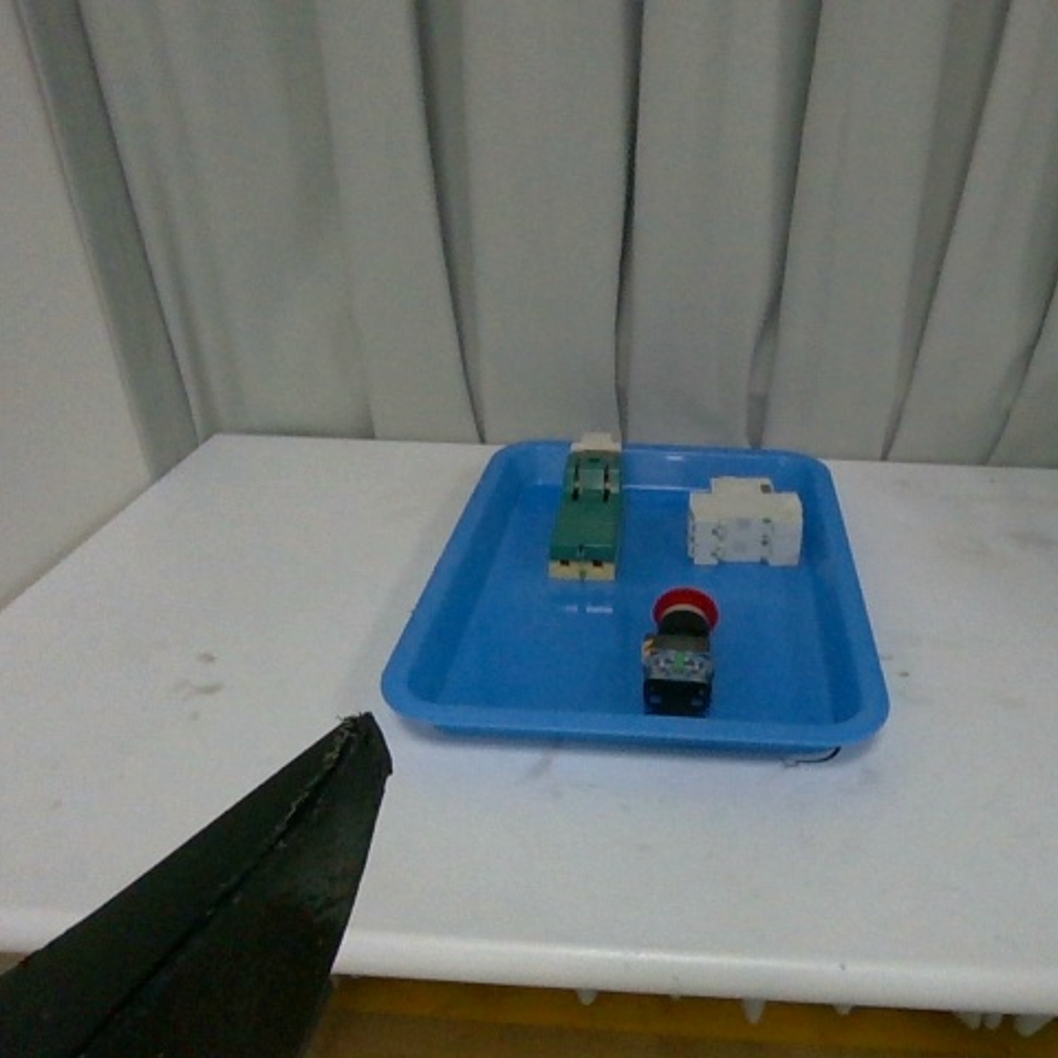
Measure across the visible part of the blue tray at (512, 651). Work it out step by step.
Physical size ≈ 25.9 cm
Opposite edges: (430, 580), (861, 608)
Size in the image = √((861 - 430)² + (608 - 580)²) = 432 px
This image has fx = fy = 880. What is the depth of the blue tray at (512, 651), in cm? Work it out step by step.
Distance = focal length · physical size / size in the image = 880 · 25.9 / 432 = 52.8 cm
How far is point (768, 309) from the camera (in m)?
0.668
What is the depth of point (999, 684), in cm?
51.3
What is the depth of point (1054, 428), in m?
0.720
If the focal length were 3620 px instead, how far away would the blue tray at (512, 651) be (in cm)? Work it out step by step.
Distance = focal length · physical size / size in the image = 3620 · 25.9 / 432 = 217.0 cm
